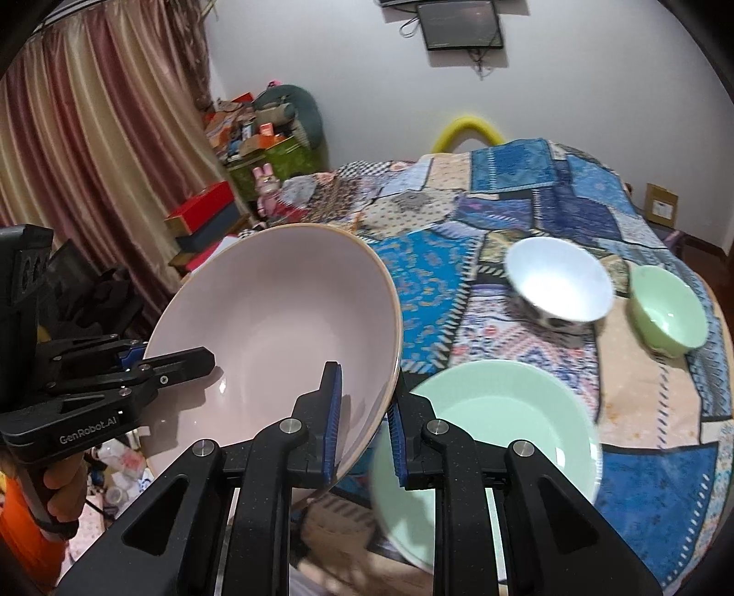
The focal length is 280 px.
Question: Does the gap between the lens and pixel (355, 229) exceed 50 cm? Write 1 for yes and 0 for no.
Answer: 1

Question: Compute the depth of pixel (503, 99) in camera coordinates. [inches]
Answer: Approx. 40 in

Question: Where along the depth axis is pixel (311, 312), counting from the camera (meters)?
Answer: Approx. 0.15 m

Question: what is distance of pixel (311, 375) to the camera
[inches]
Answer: Approx. 6 in

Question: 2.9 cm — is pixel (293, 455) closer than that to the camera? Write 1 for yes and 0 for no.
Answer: 0

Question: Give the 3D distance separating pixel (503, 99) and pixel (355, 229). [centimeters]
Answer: Approx. 118 cm

